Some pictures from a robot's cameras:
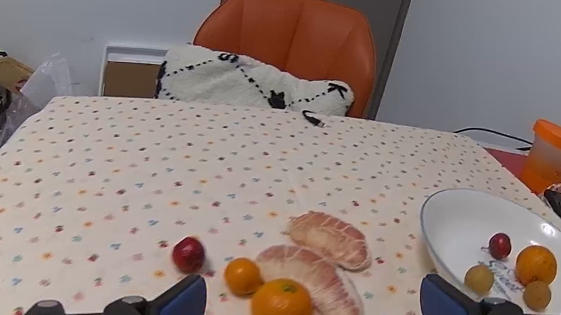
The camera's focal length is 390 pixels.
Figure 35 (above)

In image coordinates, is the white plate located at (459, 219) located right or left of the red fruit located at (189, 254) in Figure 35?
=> right
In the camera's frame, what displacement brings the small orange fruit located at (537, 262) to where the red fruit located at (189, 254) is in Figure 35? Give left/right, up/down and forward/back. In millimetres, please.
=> 290 to the left, 22 up, 55 back
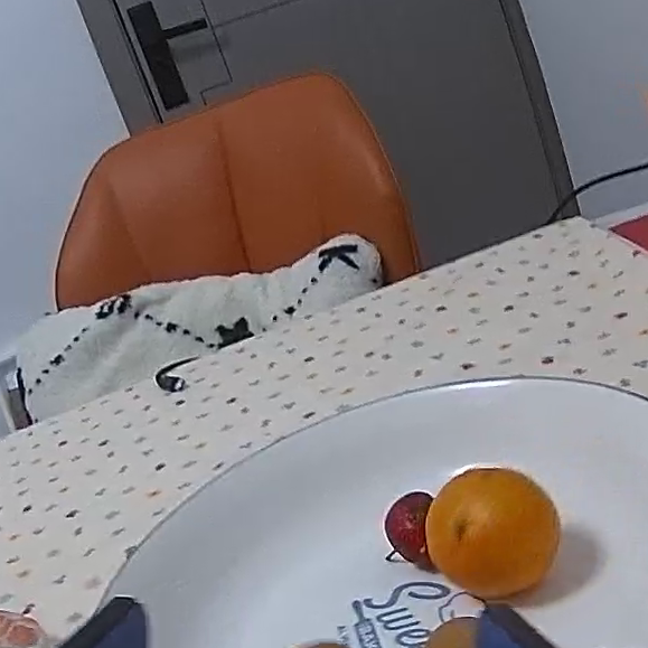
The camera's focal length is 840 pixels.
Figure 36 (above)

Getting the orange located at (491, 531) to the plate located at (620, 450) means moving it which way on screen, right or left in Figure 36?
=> right
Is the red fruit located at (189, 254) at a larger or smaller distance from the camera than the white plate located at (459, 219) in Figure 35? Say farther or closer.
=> closer
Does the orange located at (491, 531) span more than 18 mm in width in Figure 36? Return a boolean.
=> true
